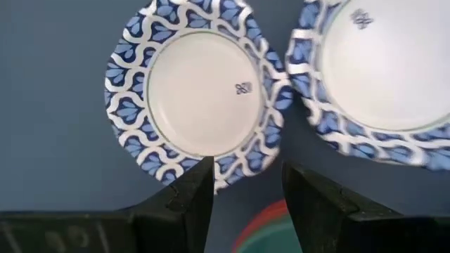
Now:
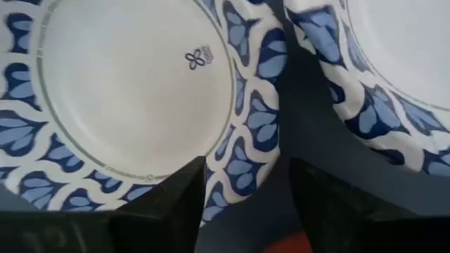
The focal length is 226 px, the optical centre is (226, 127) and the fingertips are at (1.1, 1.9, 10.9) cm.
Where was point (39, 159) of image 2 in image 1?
[137, 128]
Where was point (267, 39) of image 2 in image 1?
[282, 90]
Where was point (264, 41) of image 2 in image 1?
[280, 91]
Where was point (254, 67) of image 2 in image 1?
[273, 102]
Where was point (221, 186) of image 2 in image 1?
[241, 165]
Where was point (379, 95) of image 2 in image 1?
[330, 115]
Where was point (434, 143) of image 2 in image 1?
[355, 140]
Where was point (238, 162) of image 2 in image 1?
[254, 152]
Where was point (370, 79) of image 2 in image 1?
[327, 107]
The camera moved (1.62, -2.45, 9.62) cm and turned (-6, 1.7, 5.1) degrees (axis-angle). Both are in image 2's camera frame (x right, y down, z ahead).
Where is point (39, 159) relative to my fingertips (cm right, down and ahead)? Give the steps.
Same point in image 1: (137, 128)
Lens distortion: small
With the camera's turn undone = (137, 128) rotated by (6, -1.7, -5.1) degrees = (128, 113)
Parallax in x = 128 - 39 = 89 px
Pixels from centre = 128 - 226 = -98 px
Depth = (focal length · move right - pixels from centre · move ahead) / parallax = (226 · 1.62 - (-98) · 9.62) / 89 = (366.12 - (-942.76)) / 89 = 1308.88 / 89 = 14.7 cm
Right of the camera = (x - centre x) · depth / focal length = (39 - 226) · 14.7 / 226 = -12.2 cm
Down from the camera = (y - centre y) · depth / focal length = (159 - 127) · 14.7 / 226 = 2.1 cm
Offset = (right, down, depth) - fingertips = (-12.2, 2.1, 14.7) - (1.1, 1.9, 10.9) = (-13.3, 0.2, 3.8) cm
Between the fingers? no
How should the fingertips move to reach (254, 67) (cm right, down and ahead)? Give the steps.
Same point in image 1: (273, 102)
Lens distortion: small
With the camera's turn undone = (273, 102) rotated by (6, -1.7, -5.1) degrees = (263, 74)
Parallax in x = 263 - 254 = 9 px, too small to triangulate
Estimated depth ≈ 10.5 cm
Right of the camera = (x - centre x) · depth / focal length = (254 - 226) · 10.5 / 226 = 1.3 cm
Down from the camera = (y - centre y) · depth / focal length = (67 - 127) · 10.5 / 226 = -2.8 cm
Offset = (right, down, depth) - fingertips = (1.3, -2.8, 10.5) - (1.1, 1.9, 10.9) = (0.2, -4.7, -0.4) cm
Between the fingers? no
